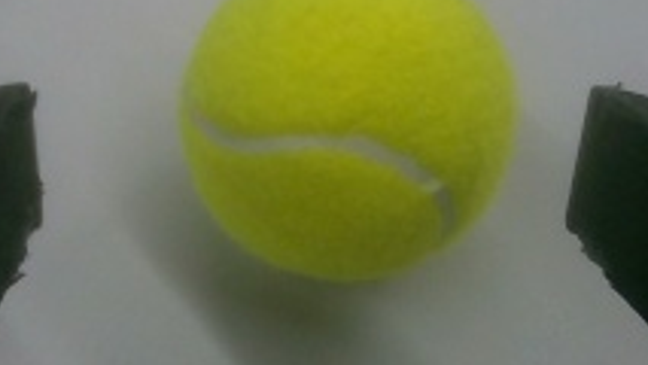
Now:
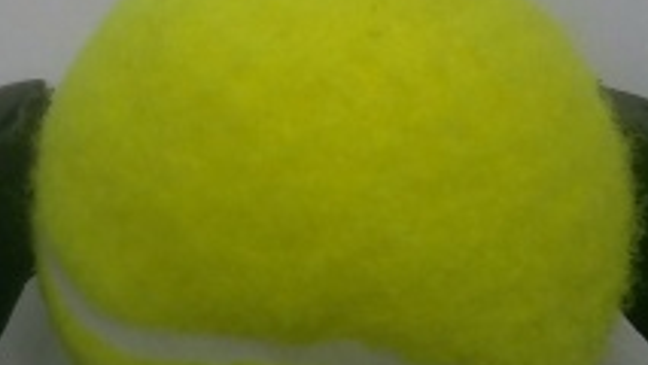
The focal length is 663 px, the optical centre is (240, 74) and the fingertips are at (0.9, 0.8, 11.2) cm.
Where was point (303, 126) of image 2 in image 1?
[342, 36]
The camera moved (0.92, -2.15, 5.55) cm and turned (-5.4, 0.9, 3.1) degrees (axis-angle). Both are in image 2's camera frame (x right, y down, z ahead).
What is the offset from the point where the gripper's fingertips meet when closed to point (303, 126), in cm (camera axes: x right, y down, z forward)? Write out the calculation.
In image 1: (342, 36)
Lens distortion: small
Corrected for the turn = (342, 36) rotated by (5.4, -0.9, -3.1) degrees = (328, -32)
Parallax in y = -32 - 126 = -158 px
Pixels from centre = -32 - 74 = -106 px
Depth = (focal length * move down - pixels from centre * move ahead) / parallax = (663 * (-2.15) - (-106) * 5.55) / (-158) = (-1425.45 - (-588.3)) / (-158) = -837.15 / (-158) = 5.3 cm
Right of the camera = (x - centre x) * depth / focal length = (303 - 240) * 5.3 / 663 = 0.5 cm
Down from the camera = (y - centre y) * depth / focal length = (126 - 74) * 5.3 / 663 = 0.4 cm
Offset = (right, down, depth) - fingertips = (0.5, 0.4, 5.3) - (0.9, 0.8, 11.2) = (-0.4, -0.4, -5.9) cm
Between the fingers? no
